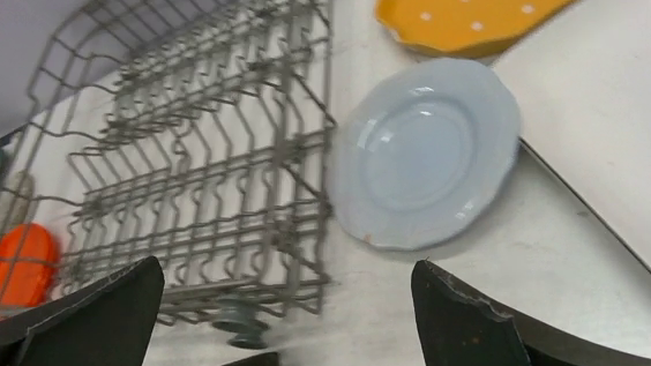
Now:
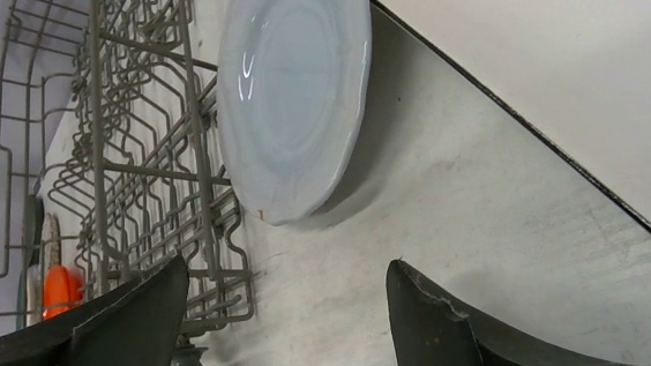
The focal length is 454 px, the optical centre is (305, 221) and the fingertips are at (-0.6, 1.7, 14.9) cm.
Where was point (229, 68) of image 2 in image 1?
[356, 128]
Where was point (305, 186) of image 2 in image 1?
[424, 228]
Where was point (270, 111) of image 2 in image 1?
[386, 169]
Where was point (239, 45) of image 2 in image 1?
[372, 117]
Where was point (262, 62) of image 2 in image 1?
[389, 135]
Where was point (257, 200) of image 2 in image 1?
[366, 226]
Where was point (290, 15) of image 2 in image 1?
[430, 116]
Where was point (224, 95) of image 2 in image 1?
[344, 144]
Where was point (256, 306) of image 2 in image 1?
[322, 306]
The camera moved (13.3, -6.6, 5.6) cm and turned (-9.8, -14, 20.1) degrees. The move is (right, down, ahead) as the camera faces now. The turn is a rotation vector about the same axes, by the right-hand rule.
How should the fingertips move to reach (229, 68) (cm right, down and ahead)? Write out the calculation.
Match in image 1: (356, 128)
Lens distortion: small
With the camera's turn undone = (356, 128) rotated by (9.8, 14, -20.1) degrees = (423, 3)
Parallax in x = 423 - 229 = 194 px
Pixels from centre = 423 - 305 = 118 px
Depth = (focal length * move right - pixels from centre * move ahead) / parallax = (454 * 13.3 - 118 * 5.6) / 194 = (6038.2 - 660.8) / 194 = 5377.4 / 194 = 27.7 cm
Right of the camera = (x - centre x) * depth / focal length = (229 - 305) * 27.7 / 454 = -4.6 cm
Down from the camera = (y - centre y) * depth / focal length = (68 - 221) * 27.7 / 454 = -9.3 cm
Offset = (right, down, depth) - fingertips = (-4.6, -9.3, 27.7) - (-0.6, 1.7, 14.9) = (-4.0, -11.0, 12.8) cm
Is that point where the fingertips would close? no
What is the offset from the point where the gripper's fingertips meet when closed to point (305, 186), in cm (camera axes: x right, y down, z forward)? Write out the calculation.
Match in image 1: (424, 228)
Lens distortion: small
With the camera's turn undone = (424, 228) rotated by (9.8, 14, -20.1) degrees = (535, 80)
Parallax in x = 535 - 305 = 230 px
Pixels from centre = 535 - 305 = 230 px
Depth = (focal length * move right - pixels from centre * move ahead) / parallax = (454 * 13.3 - 230 * 5.6) / 230 = (6038.2 - 1288) / 230 = 4750.2 / 230 = 20.7 cm
Right of the camera = (x - centre x) * depth / focal length = (305 - 305) * 20.7 / 454 = 0.0 cm
Down from the camera = (y - centre y) * depth / focal length = (186 - 221) * 20.7 / 454 = -1.6 cm
Offset = (right, down, depth) - fingertips = (0.0, -1.6, 20.7) - (-0.6, 1.7, 14.9) = (0.6, -3.3, 5.8) cm
Is that point where the fingertips would close? no
